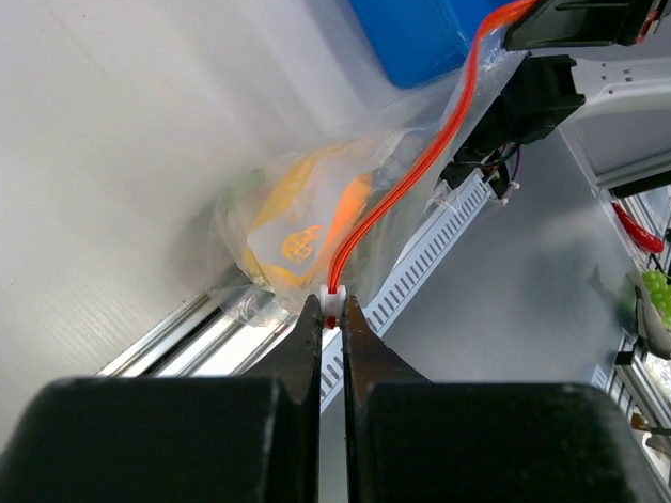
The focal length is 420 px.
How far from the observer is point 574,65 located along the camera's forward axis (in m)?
0.473

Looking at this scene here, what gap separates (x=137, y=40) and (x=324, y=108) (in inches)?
7.45

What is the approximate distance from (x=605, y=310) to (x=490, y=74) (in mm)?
612

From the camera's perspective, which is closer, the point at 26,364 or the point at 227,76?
the point at 26,364

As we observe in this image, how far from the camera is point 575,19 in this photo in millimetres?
275

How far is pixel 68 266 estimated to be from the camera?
0.970 ft

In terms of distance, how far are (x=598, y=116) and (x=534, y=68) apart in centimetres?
37.3

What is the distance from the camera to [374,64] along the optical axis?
52.1 cm

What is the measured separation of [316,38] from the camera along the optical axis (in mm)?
476

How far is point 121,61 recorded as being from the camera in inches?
13.69

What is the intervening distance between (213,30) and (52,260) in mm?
259

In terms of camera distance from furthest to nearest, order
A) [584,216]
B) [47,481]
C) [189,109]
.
[584,216] → [189,109] → [47,481]

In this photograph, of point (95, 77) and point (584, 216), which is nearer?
point (95, 77)

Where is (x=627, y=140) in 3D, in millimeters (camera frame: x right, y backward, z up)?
(528, -744, 201)

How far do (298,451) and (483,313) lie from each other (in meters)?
0.521

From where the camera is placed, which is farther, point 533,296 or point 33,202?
point 533,296

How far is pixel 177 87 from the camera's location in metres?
0.371

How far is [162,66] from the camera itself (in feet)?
1.205

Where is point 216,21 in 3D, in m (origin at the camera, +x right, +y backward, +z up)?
(-0.117, -0.407, 0.225)

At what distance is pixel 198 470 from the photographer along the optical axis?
0.098ft

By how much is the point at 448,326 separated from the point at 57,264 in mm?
393

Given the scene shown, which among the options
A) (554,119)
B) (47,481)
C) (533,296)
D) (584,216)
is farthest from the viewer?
(584,216)

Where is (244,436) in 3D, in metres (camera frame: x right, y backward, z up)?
(-0.007, -0.032, -0.014)
